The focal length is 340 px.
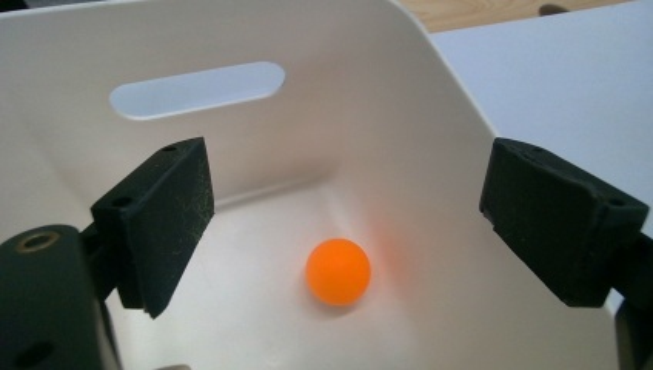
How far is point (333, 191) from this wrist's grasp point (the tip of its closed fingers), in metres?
0.145

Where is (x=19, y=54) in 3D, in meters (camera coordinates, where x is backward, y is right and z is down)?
(-0.121, -0.112, -0.048)

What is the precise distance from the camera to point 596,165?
297 mm

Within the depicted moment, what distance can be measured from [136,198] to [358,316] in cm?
18.6

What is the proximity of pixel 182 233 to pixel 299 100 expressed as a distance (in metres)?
0.125

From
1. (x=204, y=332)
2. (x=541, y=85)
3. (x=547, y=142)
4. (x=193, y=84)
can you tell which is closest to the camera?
(x=204, y=332)

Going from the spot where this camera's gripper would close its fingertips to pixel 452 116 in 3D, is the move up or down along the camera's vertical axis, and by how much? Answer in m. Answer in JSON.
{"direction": "up", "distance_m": 0.022}

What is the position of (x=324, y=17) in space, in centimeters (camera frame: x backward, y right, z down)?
(-14.8, -0.1, -7.4)

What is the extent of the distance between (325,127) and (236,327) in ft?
0.457

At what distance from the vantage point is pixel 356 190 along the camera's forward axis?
9.27 inches

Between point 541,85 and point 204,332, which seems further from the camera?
point 541,85

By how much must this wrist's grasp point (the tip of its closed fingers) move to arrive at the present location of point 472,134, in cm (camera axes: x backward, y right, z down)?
(-1.6, 4.9, -1.4)

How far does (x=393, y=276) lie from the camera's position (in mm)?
225

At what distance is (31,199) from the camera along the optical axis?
164 mm

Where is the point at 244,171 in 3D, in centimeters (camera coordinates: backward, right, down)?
(-22.8, -5.6, -0.9)

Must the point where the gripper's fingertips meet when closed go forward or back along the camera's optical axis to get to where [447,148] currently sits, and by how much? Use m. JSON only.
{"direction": "forward", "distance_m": 0.030}

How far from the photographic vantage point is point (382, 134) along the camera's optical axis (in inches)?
7.07

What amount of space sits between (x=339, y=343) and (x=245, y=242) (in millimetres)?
91

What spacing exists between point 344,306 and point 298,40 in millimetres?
164

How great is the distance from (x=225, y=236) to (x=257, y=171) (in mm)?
51

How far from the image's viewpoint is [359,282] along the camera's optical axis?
21.8 centimetres

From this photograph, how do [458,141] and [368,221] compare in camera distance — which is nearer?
[458,141]

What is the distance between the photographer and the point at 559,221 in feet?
0.238

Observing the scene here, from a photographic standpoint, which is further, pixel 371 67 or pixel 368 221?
pixel 368 221

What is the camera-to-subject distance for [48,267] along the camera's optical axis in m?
0.056

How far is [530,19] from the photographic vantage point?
1.254 ft

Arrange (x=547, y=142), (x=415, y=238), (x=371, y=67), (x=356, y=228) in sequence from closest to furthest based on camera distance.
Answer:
(x=371, y=67)
(x=415, y=238)
(x=356, y=228)
(x=547, y=142)
